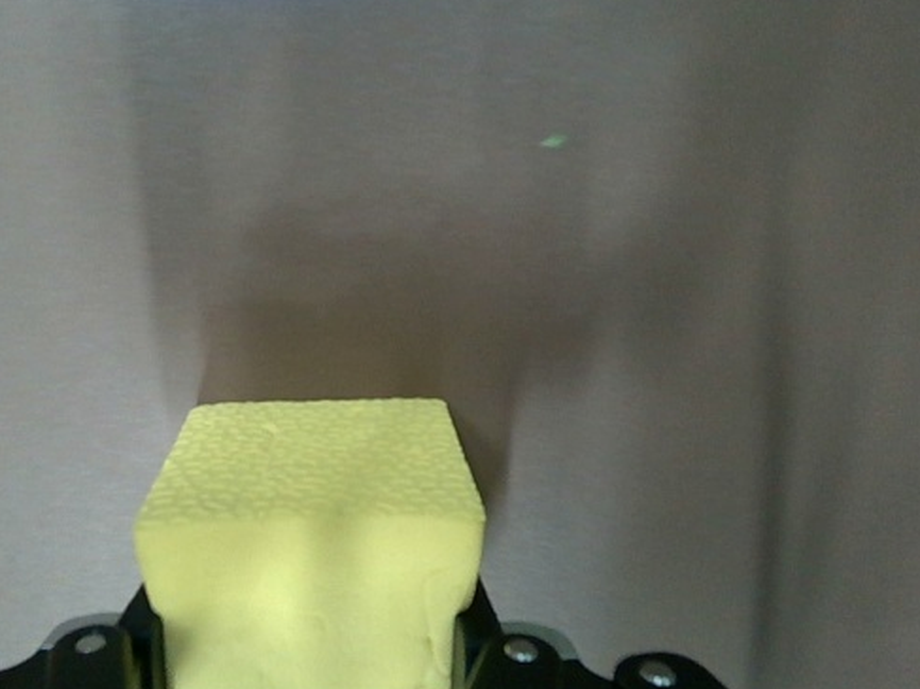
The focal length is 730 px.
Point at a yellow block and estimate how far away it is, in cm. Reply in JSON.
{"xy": [310, 531], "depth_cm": 11.9}
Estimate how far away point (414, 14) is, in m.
0.151
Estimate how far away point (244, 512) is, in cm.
12.0
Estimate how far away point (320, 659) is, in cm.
12.4
